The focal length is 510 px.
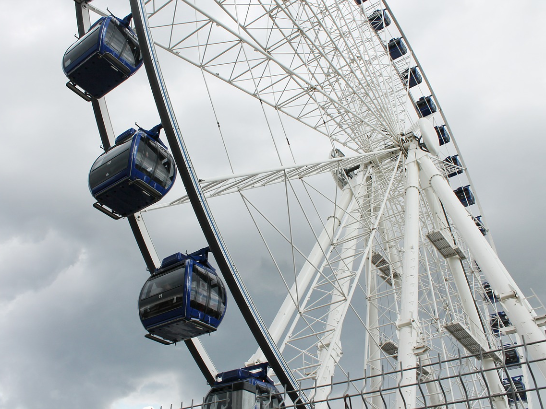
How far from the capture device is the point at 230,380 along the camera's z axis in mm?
9215

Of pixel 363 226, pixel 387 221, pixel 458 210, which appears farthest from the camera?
pixel 387 221

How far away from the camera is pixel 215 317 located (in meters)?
10.4

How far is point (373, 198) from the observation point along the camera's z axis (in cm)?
1841

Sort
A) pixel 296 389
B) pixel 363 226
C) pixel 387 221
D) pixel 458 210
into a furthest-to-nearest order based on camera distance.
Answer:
pixel 387 221 > pixel 363 226 > pixel 458 210 > pixel 296 389

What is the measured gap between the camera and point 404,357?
10.4 meters

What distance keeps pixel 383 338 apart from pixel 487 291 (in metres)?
14.3

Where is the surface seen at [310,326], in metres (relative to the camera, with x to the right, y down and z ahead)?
(0.88, 2.86, 11.93)

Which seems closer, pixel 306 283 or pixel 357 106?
pixel 306 283

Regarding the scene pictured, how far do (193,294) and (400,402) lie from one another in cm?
450

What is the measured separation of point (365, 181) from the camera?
59.4 feet

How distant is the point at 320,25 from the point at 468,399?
1108 centimetres

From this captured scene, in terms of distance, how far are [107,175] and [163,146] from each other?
149 cm

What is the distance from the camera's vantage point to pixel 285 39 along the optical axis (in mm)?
13189

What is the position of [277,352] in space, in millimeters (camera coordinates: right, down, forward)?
(88, 2727, 9360)

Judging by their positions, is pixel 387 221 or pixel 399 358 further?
pixel 387 221

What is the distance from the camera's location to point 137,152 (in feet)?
33.5

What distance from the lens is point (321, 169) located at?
14.4m

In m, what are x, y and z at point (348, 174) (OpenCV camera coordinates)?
(2.92, -1.15, 19.73)

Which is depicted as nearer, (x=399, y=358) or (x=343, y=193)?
(x=399, y=358)

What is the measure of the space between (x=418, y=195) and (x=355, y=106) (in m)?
6.51

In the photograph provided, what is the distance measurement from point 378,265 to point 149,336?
11.1 metres

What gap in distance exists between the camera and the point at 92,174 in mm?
10473
